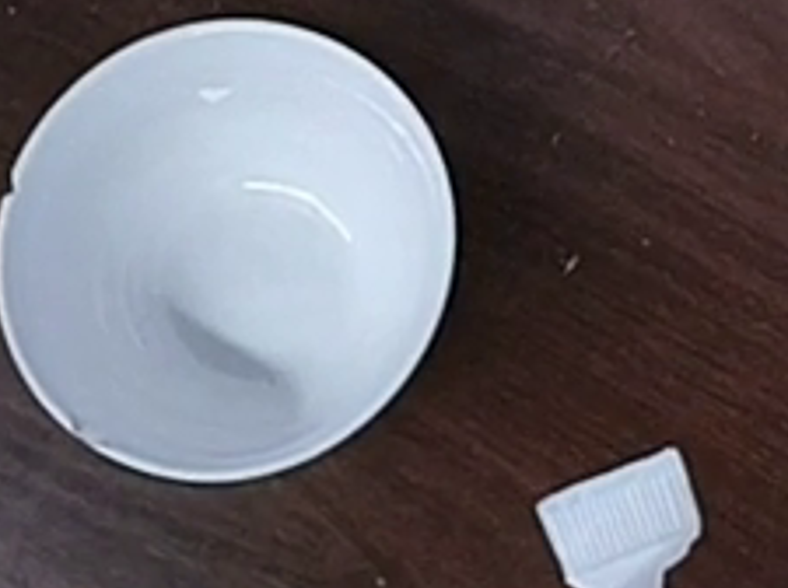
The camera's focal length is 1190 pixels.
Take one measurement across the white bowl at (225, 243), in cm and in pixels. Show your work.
Actual size ≈ 11.7 cm
Opposite edges: (55, 419), (391, 82)
Size in the image = √((391 − 55)² + (419 − 82)²) = 476 px
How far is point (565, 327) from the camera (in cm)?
33.8
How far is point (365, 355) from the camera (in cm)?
31.6
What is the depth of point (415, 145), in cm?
28.4
